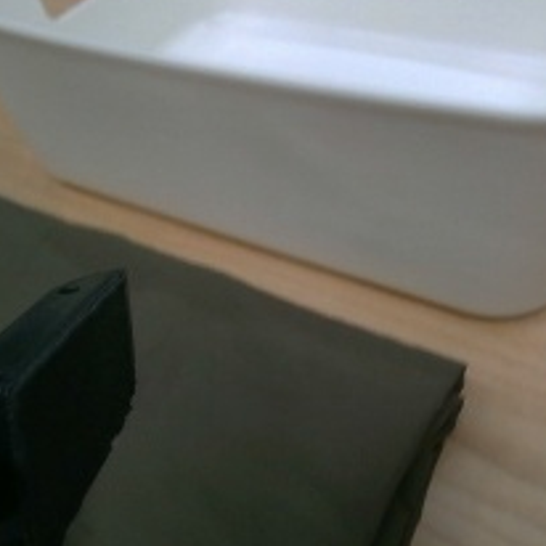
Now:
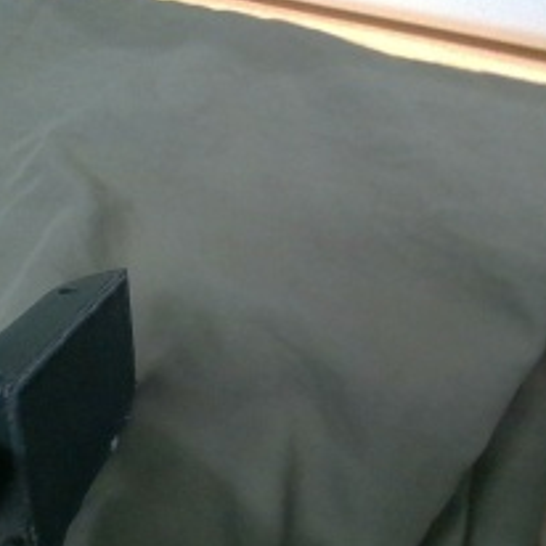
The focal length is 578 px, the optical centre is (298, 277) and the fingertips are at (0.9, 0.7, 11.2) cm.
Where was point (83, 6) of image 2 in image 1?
[73, 246]
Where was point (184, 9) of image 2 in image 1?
[149, 255]
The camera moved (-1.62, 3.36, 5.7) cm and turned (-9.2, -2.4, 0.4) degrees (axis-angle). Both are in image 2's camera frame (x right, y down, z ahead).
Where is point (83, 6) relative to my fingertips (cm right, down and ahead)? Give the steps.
Match in image 1: (73, 246)
Lens distortion: small
Corrected for the turn = (73, 246) rotated by (9.2, 2.4, -0.4) degrees = (95, 154)
Parallax in y = 154 − 6 = 148 px
Pixels from centre = 154 − 277 = -123 px
Depth = (focal length × move down − pixels from centre × move ahead) / parallax = (578 × 3.36 − (-123) × 5.7) / 148 = (1942.08 − (-701.1)) / 148 = 2643.18 / 148 = 17.9 cm
Right of the camera = (x − centre x) × depth / focal length = (83 − 298) × 17.9 / 578 = -6.7 cm
Down from the camera = (y − centre y) × depth / focal length = (6 − 277) × 17.9 / 578 = -8.4 cm
From the fingertips = (right, down, depth) − fingertips = (-6.7, -8.4, 17.9) − (0.9, 0.7, 11.2) = (-7.6, -9.1, 6.7) cm
If I closed now, would that point be between the fingertips? no
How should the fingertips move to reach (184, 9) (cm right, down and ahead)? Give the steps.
Match in image 1: (149, 255)
Lens distortion: small
Corrected for the turn = (149, 255) rotated by (9.2, 2.4, -0.4) degrees = (172, 162)
Parallax in y = 162 − 9 = 153 px
Pixels from centre = 162 − 277 = -115 px
Depth = (focal length × move down − pixels from centre × move ahead) / parallax = (578 × 3.36 − (-115) × 5.7) / 153 = (1942.08 − (-655.5)) / 153 = 2597.58 / 153 = 17.0 cm
Right of the camera = (x − centre x) × depth / focal length = (184 − 298) × 17.0 / 578 = -3.4 cm
Down from the camera = (y − centre y) × depth / focal length = (9 − 277) × 17.0 / 578 = -7.9 cm
From the fingertips = (right, down, depth) − fingertips = (-3.4, -7.9, 17.0) − (0.9, 0.7, 11.2) = (-4.3, -8.6, 5.8) cm
If I closed now, would that point be between the fingertips? no
